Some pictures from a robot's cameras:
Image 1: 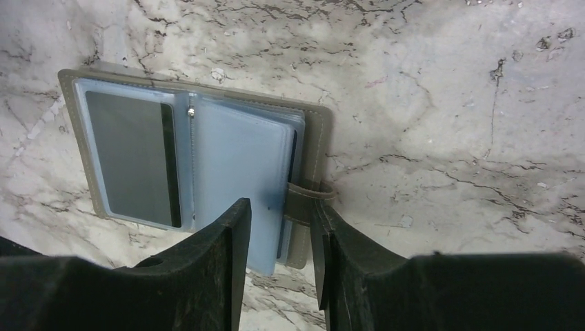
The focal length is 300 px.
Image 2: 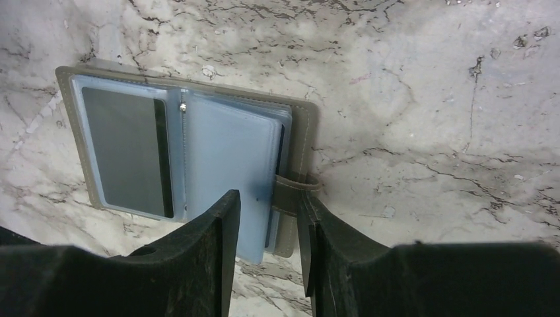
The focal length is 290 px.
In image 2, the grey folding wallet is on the left.
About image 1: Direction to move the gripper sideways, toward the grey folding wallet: left.
